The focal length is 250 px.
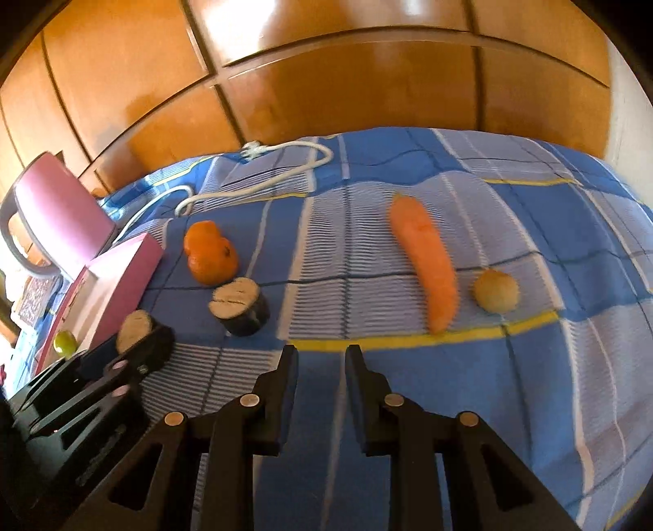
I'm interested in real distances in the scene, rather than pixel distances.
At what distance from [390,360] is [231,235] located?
17.6cm

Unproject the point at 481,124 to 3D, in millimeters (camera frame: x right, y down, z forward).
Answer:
(257, -256, 279)

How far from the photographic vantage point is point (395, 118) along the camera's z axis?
0.304m

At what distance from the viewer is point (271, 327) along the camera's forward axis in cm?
15.1

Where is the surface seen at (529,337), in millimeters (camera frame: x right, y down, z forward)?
(115, 29, 101)

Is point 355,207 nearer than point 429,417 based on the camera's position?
No

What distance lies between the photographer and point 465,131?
0.876 feet

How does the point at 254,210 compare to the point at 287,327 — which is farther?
the point at 254,210

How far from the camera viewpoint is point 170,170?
0.367 metres

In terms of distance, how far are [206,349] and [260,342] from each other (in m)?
0.041

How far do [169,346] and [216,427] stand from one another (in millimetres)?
88

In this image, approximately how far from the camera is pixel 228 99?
0.295 m

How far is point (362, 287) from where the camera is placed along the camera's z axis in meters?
0.153

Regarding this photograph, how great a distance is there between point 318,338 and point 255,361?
39mm

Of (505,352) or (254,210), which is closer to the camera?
(505,352)

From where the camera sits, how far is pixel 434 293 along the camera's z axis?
12.7 centimetres

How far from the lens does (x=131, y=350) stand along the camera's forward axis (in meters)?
0.099

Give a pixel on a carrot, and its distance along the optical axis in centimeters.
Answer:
(429, 261), 13.5 centimeters

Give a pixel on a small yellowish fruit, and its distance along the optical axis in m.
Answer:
(495, 291), 0.111 m
